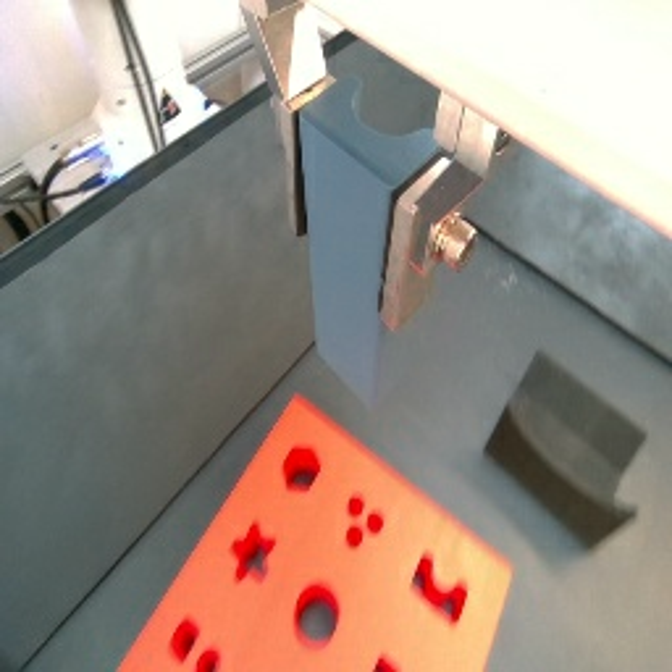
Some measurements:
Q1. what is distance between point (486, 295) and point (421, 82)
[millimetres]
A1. Roughly 248 mm in a straight line.

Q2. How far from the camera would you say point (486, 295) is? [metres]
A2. Depth: 0.543 m.

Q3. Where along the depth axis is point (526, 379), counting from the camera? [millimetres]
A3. Somewhere near 465 mm.

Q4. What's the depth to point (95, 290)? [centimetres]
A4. Close to 37.4 cm.

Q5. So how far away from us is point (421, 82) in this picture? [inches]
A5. It's roughly 23.0 in from the lens.

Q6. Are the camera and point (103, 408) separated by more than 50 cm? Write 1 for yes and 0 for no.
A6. 0

